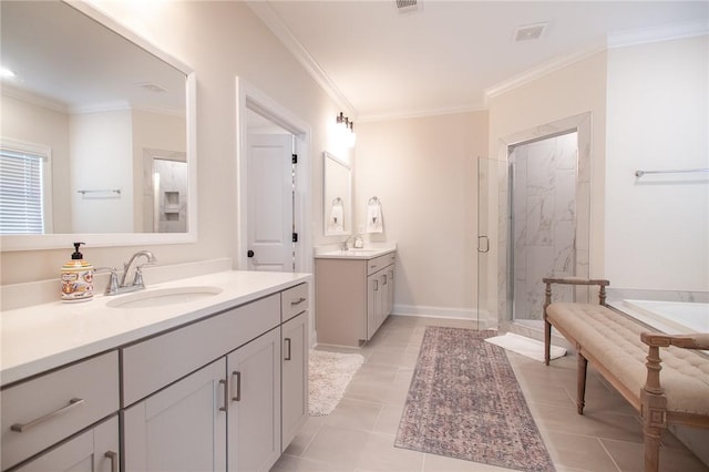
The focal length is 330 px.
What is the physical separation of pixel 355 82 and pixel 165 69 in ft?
7.43

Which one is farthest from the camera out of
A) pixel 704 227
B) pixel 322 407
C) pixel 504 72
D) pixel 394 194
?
pixel 394 194

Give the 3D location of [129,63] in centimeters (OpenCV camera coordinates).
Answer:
(-93, -71, 135)

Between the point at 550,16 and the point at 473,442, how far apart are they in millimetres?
2892

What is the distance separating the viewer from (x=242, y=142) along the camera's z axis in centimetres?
204

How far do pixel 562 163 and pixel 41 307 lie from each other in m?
4.66

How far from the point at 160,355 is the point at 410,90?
3.53 meters

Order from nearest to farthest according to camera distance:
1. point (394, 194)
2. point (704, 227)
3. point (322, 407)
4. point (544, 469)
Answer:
point (544, 469) → point (322, 407) → point (704, 227) → point (394, 194)

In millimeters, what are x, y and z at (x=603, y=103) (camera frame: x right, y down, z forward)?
(2066, -1100, 2705)

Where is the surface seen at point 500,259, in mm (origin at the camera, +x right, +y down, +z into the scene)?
(1618, 264, 3615)

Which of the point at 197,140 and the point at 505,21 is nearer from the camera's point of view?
the point at 197,140

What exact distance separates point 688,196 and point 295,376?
125 inches

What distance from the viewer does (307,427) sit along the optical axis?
1.90 metres

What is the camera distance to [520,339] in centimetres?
330

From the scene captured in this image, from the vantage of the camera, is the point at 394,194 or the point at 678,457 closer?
the point at 678,457

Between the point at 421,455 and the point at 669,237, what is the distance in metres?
2.57

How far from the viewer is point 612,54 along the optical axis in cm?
265

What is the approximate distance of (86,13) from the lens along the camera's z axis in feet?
3.89

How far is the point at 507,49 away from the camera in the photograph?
111 inches

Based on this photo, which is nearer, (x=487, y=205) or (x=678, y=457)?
(x=678, y=457)

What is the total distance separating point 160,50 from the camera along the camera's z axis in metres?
1.48

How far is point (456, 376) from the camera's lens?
99.4 inches

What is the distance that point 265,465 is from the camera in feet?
4.42
